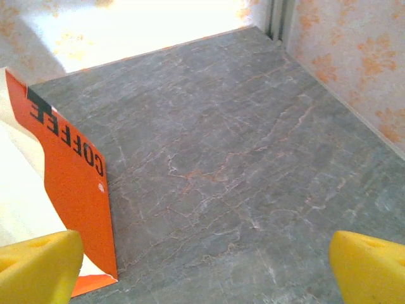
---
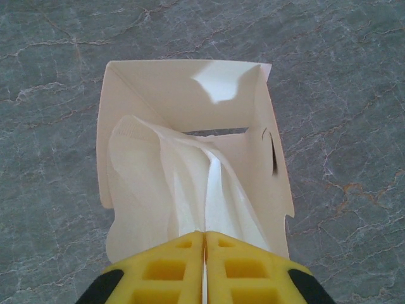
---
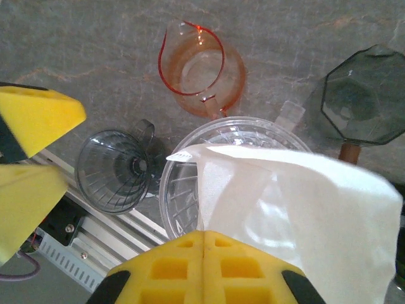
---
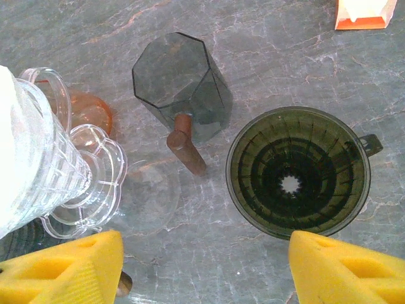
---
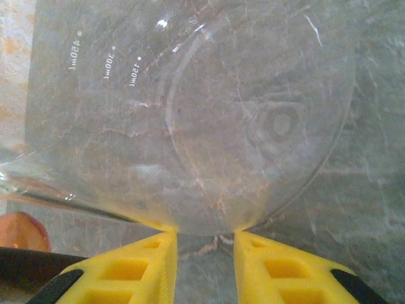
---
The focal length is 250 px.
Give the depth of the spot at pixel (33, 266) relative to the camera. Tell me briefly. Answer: Looks like 0.087 metres.
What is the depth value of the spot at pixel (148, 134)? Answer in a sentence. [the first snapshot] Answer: The camera is 0.299 metres from the spot at pixel (148, 134).
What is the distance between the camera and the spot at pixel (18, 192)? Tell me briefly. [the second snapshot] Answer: Looks like 0.193 metres.
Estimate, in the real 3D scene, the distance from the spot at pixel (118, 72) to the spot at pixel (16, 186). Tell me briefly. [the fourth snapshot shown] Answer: 0.307 metres
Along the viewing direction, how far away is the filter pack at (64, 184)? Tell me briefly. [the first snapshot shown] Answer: 0.172 metres from the camera.
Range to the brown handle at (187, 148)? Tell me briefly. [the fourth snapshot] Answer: Estimated at 0.223 metres.
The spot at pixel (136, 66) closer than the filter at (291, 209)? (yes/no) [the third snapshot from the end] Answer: no
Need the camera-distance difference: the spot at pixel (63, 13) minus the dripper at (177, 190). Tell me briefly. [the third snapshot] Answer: Looks like 0.241 metres.
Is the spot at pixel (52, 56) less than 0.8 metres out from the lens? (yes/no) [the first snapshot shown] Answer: yes
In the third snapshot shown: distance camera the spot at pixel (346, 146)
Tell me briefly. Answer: 0.238 metres, roughly.
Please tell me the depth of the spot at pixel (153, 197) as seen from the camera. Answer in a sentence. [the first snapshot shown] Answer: Its depth is about 0.246 metres.
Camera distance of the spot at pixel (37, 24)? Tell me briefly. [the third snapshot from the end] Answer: 0.425 metres.
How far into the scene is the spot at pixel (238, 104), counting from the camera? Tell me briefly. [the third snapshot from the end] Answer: About 0.339 metres from the camera.
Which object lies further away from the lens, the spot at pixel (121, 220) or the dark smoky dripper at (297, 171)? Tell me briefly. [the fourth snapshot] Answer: The spot at pixel (121, 220).
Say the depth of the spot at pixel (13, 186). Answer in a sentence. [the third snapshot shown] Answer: It's 0.099 metres away.
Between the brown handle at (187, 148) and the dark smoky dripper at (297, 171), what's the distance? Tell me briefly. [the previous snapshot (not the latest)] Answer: Roughly 0.125 metres in a straight line.
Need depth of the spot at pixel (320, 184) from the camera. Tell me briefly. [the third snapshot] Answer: Looks like 0.146 metres.
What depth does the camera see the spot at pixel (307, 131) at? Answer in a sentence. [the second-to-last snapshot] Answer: The camera is 0.215 metres from the spot at pixel (307, 131).
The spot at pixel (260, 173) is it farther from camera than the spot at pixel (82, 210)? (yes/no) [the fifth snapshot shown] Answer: no
